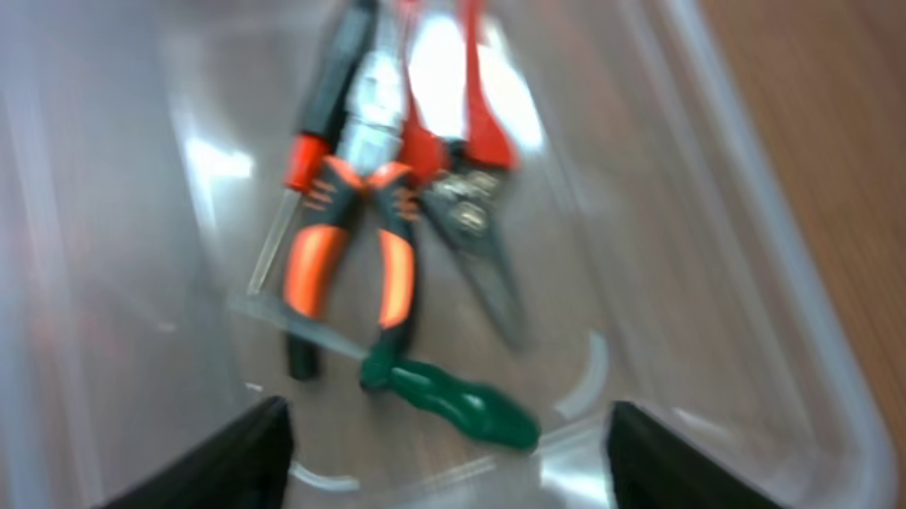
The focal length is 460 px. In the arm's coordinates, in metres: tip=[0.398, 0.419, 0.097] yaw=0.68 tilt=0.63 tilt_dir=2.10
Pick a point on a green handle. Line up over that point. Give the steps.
Green handle: at (473, 405)
Where the gripper would land: (425, 382)
Error right in the picture ≈ 0.019 m
Error up in the picture ≈ -0.009 m
Picture right, in the arm's axes = (cos(yaw), sin(yaw)) = (cos(0.68), sin(0.68)) = (0.778, 0.629)
Picture up, in the arm's axes = (-sin(yaw), cos(yaw)) = (-0.629, 0.778)
Move = error right × picture right + error up × picture up = 0.019 × (0.778, 0.629) + (-0.009) × (-0.629, 0.778) = (0.020, 0.005) m
New position = tip + move = (0.398, 0.419) + (0.020, 0.005) = (0.418, 0.424) m
Distance to move = √(0.020² + 0.005²) = 0.021 m
Lined up to begin with (within 0.02 m)? 0.021 ≥ 0.02, so no
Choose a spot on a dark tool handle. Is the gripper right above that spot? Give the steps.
Dark tool handle: at (388, 183)
Where the gripper would land: (425, 382)
Error right in the picture ≈ -0.016 m
Error up in the picture ≈ 0.079 m
Picture right, in the arm's axes = (cos(yaw), sin(yaw)) = (cos(0.68), sin(0.68)) = (0.778, 0.629)
Picture up, in the arm's axes = (-sin(yaw), cos(yaw)) = (-0.629, 0.778)
Move = error right × picture right + error up × picture up = -0.016 × (0.778, 0.629) + 0.079 × (-0.629, 0.778) = (-0.062, 0.051) m
New position = tip + move = (0.398, 0.419) + (-0.062, 0.051) = (0.336, 0.470) m
Distance to move = √((-0.062)² + 0.051²) = 0.080 m
Lined up (within 0.02 m)? 0.080 ≥ 0.02, so no
